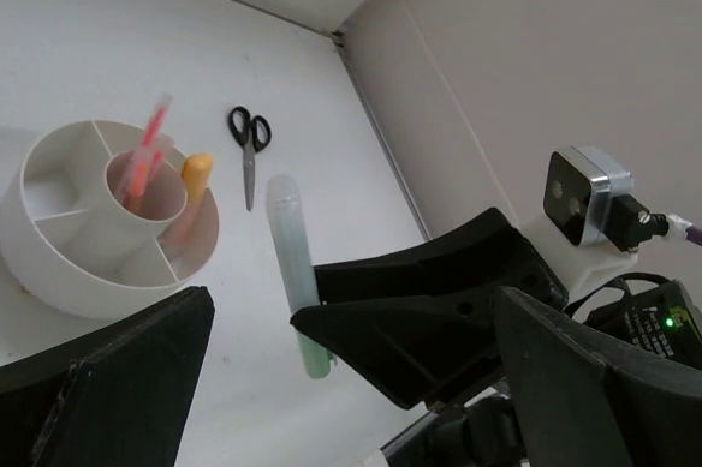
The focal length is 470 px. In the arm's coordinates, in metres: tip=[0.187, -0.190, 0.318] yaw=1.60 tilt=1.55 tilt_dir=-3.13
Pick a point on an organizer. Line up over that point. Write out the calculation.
Organizer: at (82, 255)
Going straight down, the gripper lands at: (51, 462)
Offset right in the picture ≈ -0.041 m, after correcting for the viewing angle (in raw pixels, the point is right of the landing spot)
Offset up in the picture ≈ 0.137 m
Picture right, in the arm's axes = (cos(yaw), sin(yaw)) = (cos(1.60), sin(1.60)) = (-0.029, 1.000)
Picture up, in the arm's axes = (-sin(yaw), cos(yaw)) = (-1.000, -0.029)
Move = offset right × picture right + offset up × picture up = -0.041 × (-0.029, 1.000) + 0.137 × (-1.000, -0.029) = (-0.136, -0.045) m
New position = tip + move = (0.187, -0.190) + (-0.136, -0.045) = (0.051, -0.235) m
Length of the move = √((-0.136)² + (-0.045)²) = 0.143 m
Already lined up (within 0.02 m)? 0.143 ≥ 0.02, so no
